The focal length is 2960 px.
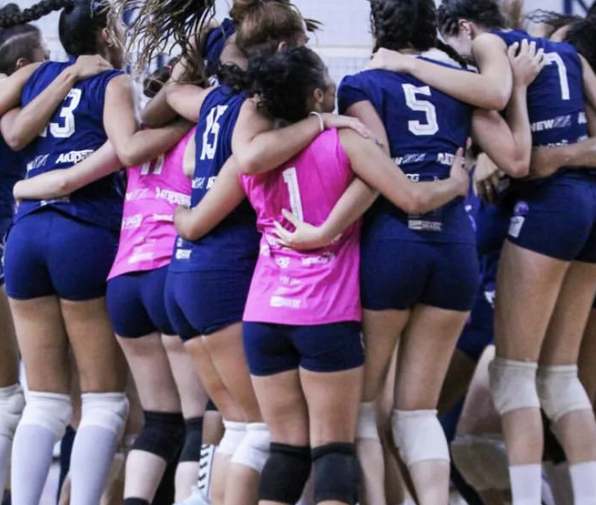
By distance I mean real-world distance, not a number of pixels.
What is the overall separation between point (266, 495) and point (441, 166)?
43.5 inches

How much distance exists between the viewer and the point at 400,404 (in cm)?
878

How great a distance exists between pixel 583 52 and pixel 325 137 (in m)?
1.82

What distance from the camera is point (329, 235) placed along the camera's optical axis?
835cm

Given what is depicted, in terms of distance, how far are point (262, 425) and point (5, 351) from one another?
165 centimetres

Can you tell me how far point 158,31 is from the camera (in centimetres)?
958

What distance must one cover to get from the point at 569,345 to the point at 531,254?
0.43 metres

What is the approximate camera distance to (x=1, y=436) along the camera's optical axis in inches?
397

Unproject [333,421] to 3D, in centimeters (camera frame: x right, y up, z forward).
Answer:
(10, -48, 840)

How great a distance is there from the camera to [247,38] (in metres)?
8.92

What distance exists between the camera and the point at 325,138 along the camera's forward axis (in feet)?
27.9

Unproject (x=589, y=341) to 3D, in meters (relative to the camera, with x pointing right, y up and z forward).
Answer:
(0.99, -0.30, 10.06)

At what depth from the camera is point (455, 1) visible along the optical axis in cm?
1005

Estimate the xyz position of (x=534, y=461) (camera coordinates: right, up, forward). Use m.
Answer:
(0.74, -0.65, 9.22)

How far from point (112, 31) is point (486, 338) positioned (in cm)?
179

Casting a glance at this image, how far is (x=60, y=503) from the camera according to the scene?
35.8ft

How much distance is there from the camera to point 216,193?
876 cm

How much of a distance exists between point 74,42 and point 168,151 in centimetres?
61
